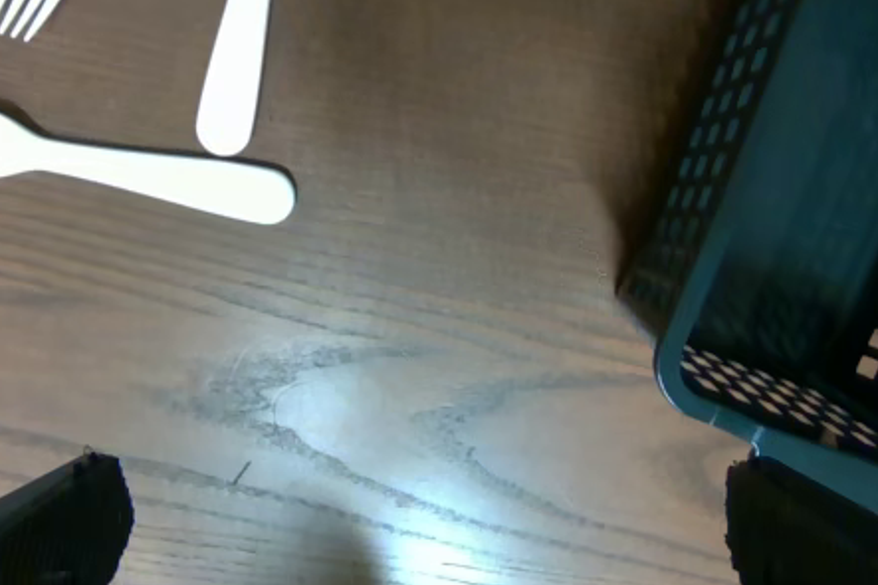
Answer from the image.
With respect to the image's vertical axis, is the dark basket located at (835, 284) displaced down or up from the white handle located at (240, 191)?
A) up
B) down
Answer:
B
In the camera image, which side of the gripper is the dark basket located at (835, 284) on: left or right?
A) right
B) left
Answer:
A
Which horizontal direction does the white handle take toward the dark basket located at (835, 284) in this image, right or left?
A) right
B) left
Answer:
A
